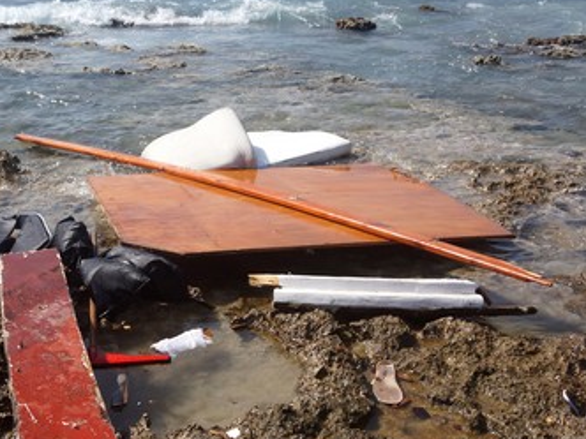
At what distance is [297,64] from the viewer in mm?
12933

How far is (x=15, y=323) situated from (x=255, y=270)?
1820 mm

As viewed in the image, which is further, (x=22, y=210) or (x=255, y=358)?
(x=22, y=210)

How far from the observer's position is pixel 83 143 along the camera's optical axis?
27.0 feet

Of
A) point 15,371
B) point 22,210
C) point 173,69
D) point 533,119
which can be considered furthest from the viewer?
point 173,69

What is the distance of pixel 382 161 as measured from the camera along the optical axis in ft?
25.8

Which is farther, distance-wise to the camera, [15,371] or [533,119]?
[533,119]

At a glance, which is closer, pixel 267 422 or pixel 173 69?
pixel 267 422

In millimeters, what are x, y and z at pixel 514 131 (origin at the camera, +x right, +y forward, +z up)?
(2564, 9131, 1041)

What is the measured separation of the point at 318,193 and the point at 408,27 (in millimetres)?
12343

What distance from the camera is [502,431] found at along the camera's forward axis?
3580 mm

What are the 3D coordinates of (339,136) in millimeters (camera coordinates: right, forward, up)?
(515, 8559, 939)

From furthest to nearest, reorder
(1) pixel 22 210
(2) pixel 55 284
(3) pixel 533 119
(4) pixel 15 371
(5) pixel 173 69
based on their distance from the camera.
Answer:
(5) pixel 173 69 > (3) pixel 533 119 > (1) pixel 22 210 > (2) pixel 55 284 > (4) pixel 15 371

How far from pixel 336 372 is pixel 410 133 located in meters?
5.51

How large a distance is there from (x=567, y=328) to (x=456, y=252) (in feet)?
2.83

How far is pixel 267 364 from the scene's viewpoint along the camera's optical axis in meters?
4.11

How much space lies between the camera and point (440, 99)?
10677 millimetres

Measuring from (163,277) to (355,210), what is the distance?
178cm

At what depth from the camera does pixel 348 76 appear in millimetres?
11842

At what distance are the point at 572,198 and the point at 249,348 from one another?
150 inches

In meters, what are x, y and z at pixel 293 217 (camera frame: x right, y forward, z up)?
(0.00, 5.54, 0.01)

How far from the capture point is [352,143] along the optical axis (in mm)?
8381

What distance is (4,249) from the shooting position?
5.23m
